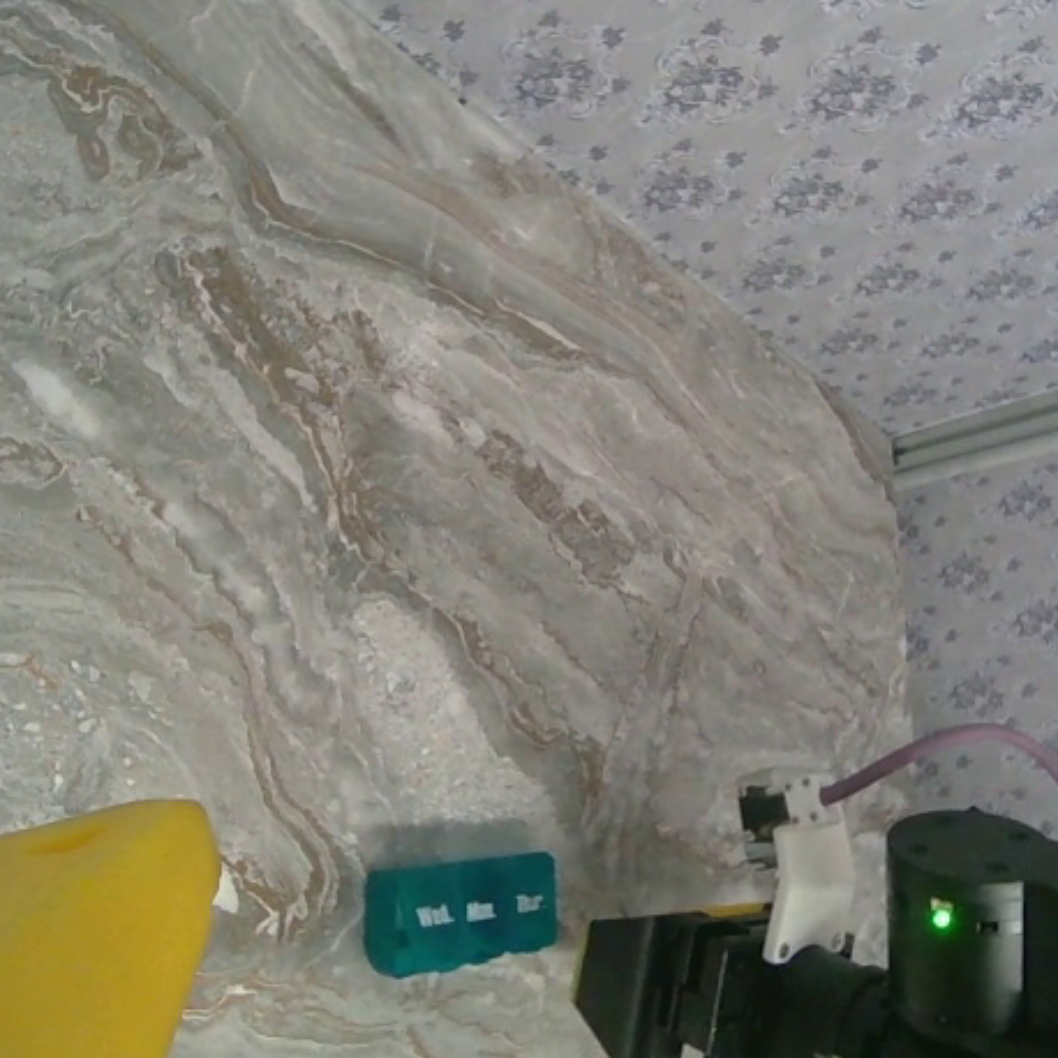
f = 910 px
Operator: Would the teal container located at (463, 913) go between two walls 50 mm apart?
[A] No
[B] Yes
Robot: B
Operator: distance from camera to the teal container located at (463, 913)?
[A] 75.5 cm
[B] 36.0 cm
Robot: B
